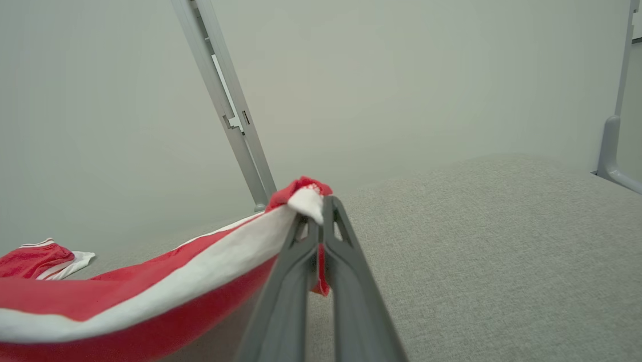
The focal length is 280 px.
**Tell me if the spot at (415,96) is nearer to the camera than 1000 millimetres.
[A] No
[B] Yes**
B

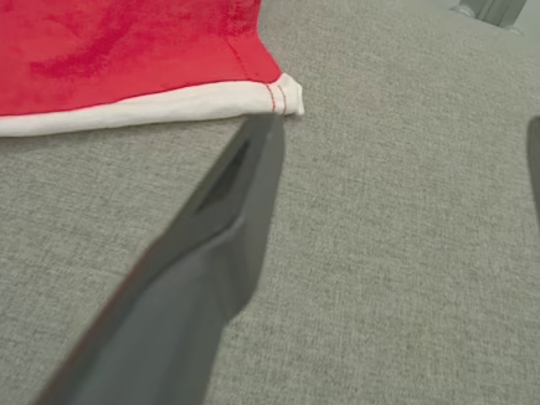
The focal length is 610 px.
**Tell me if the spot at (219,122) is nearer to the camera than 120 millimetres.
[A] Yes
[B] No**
B

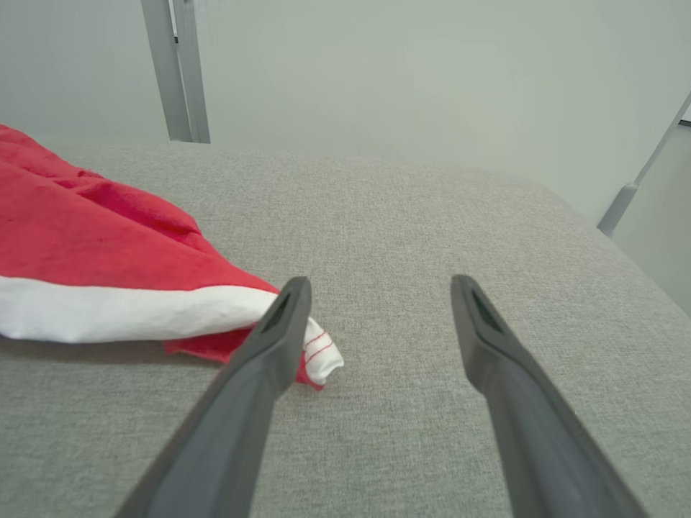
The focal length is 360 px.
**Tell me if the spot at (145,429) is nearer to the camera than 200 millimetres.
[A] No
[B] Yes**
B

